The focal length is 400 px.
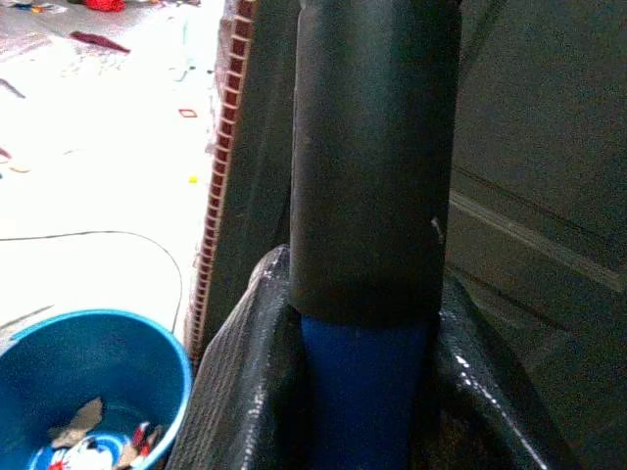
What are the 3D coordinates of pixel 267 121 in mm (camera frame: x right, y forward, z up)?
(-54, 468, 129)

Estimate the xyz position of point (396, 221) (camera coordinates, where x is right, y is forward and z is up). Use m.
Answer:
(0.012, 0.058, 0.001)

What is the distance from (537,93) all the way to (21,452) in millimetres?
864

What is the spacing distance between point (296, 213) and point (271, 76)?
1.335 ft

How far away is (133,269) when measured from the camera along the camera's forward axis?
1.005 m

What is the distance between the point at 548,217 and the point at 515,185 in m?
0.047

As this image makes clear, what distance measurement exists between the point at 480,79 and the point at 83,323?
0.646 metres

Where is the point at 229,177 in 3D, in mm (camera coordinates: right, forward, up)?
(-108, 513, 69)

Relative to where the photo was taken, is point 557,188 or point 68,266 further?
point 68,266

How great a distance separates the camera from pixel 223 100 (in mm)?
446

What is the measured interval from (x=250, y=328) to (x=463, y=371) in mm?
32

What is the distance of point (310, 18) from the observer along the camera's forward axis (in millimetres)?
62

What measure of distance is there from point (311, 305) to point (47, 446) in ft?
2.816

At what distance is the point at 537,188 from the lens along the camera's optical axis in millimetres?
400

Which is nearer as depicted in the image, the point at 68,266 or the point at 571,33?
the point at 571,33

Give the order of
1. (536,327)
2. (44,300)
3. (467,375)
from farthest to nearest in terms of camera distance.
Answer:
1. (44,300)
2. (536,327)
3. (467,375)

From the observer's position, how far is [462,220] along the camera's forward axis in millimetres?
450

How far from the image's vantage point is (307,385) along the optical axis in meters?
0.061

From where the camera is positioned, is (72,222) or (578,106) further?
(72,222)

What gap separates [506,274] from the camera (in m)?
0.458

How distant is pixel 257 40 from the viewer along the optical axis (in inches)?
16.03

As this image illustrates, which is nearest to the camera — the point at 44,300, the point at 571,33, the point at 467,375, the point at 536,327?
the point at 467,375

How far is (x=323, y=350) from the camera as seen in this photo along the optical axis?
62mm
